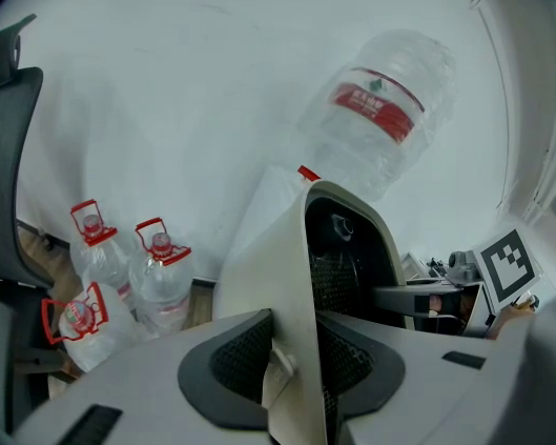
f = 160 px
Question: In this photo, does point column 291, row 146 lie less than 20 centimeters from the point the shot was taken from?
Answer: no

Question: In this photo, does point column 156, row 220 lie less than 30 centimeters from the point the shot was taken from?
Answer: no

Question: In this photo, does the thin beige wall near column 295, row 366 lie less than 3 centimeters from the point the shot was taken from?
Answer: no

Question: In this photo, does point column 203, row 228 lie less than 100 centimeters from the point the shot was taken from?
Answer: yes

